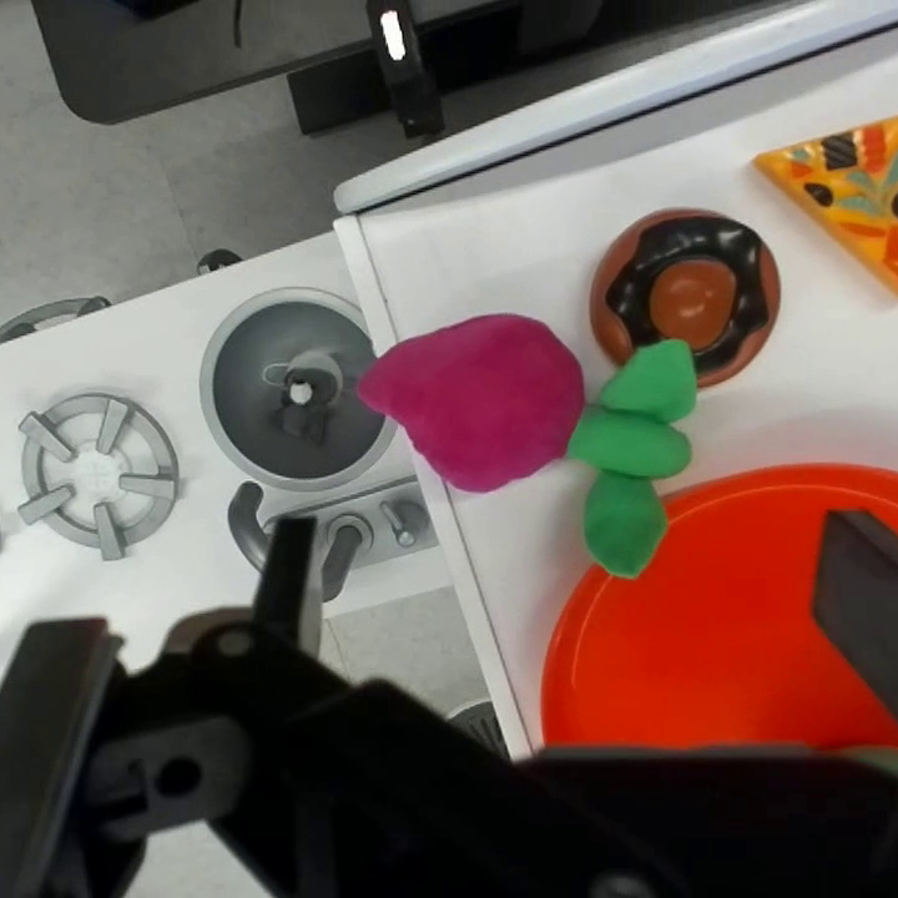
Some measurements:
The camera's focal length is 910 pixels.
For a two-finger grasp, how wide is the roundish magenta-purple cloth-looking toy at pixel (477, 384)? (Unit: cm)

5.8cm

